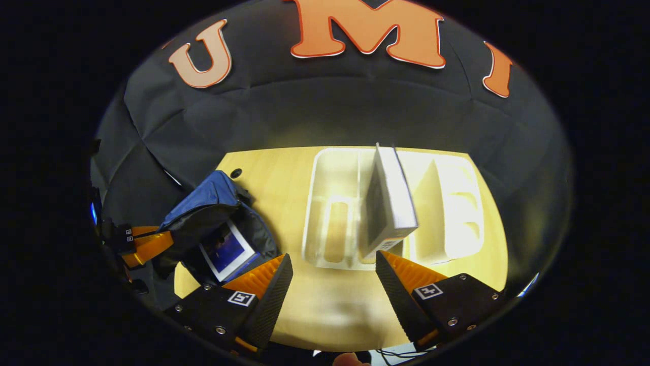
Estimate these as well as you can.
the bookshelf at x=330, y=223 camera distance - 15.9 inches.
more distant of point x=416, y=116 / the blue-covered book at x=226, y=251 - Point x=416, y=116.
closer: point x=228, y=92 or point x=319, y=292 - Point x=319, y=292.
viewer distance to point x=248, y=264 - 12.2 inches.
the bookshelf at x=330, y=223 to the blue-covered book at x=226, y=251 straight line - 11.1 inches.
far object point x=277, y=159 vs point x=303, y=93 - Point x=277, y=159.
